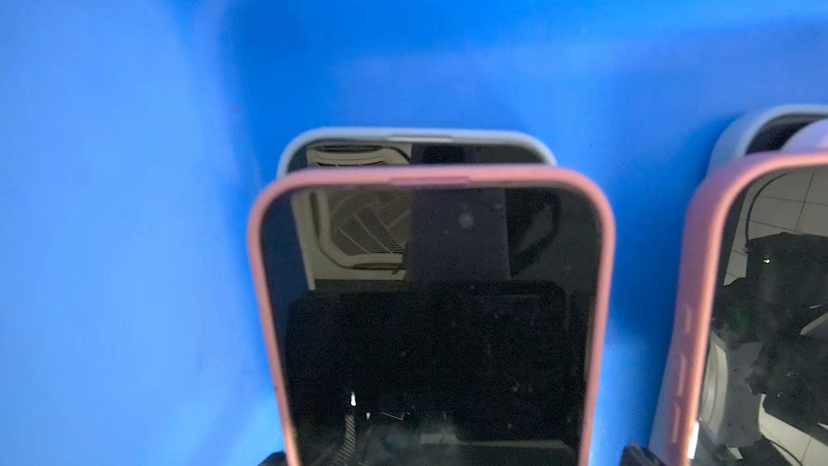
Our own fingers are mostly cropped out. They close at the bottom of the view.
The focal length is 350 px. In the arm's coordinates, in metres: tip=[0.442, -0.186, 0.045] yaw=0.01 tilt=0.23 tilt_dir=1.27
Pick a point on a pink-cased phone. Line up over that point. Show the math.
Pink-cased phone: pixel (709, 214)
Going straight down, the gripper lands at: (438, 399)
Error right in the image: about 0.064 m
Error up in the image: about 0.062 m
Image right, in the arm's axes = (cos(yaw), sin(yaw)) = (cos(0.01), sin(0.01)) = (1.000, 0.010)
Image up, in the arm's axes = (-sin(yaw), cos(yaw)) = (-0.010, 1.000)
Move = error right * image right + error up * image up = 0.064 * (1.000, 0.010) + 0.062 * (-0.010, 1.000) = (0.063, 0.063) m
Target = tip + move = (0.442, -0.186) + (0.063, 0.063) = (0.505, -0.123) m
Distance to move = sqrt(0.063^2 + 0.063^2) = 0.089 m
Lined up already (within 0.02 m)? 0.089 >= 0.02, so no
